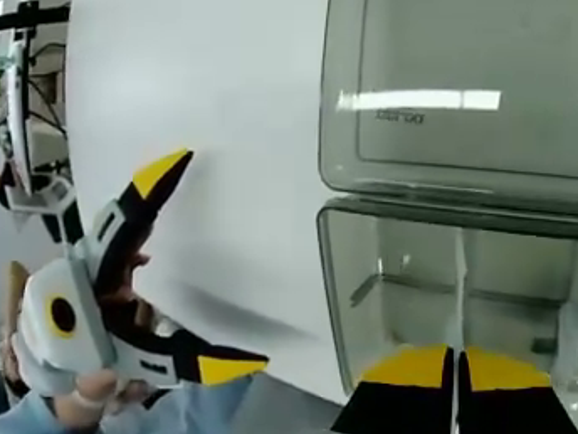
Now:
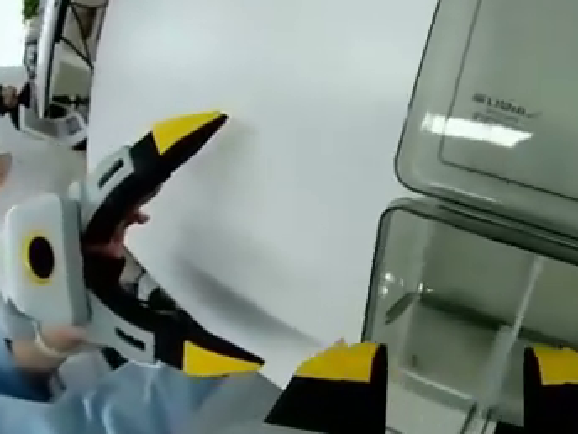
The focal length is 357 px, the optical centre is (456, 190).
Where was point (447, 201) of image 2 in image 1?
[371, 194]
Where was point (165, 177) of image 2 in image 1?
[153, 218]
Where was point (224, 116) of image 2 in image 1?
[190, 152]
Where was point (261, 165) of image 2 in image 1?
[228, 187]
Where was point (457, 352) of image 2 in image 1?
[429, 320]
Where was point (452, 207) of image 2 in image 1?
[377, 199]
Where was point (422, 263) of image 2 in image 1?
[376, 246]
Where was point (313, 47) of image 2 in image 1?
[247, 73]
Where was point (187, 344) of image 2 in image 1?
[200, 358]
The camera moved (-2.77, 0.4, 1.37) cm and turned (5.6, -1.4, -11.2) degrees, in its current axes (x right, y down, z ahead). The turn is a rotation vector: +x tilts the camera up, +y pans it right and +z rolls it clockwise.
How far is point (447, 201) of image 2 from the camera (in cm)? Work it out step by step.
Match in image 1: (371, 194)
Lens distortion: small
With the camera's turn undone = (371, 194) rotated by (-5.6, 1.4, 11.2) degrees = (377, 213)
Shift in x = 377 - 447 = -70 px
Pixels from centre = 377 - 456 = -79 px
Depth = (focal length * move right - pixels from centre * move ahead) / shift = (357 * (-2.77) - (-79) * 1.37) / (-70) = (-988.89 - (-108.23)) / (-70) = -880.66 / (-70) = 12.6 cm
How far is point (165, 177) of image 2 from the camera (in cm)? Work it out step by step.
Match in image 1: (153, 218)
Lens distortion: too large to triangulate
Depth by eye: about 17.1 cm
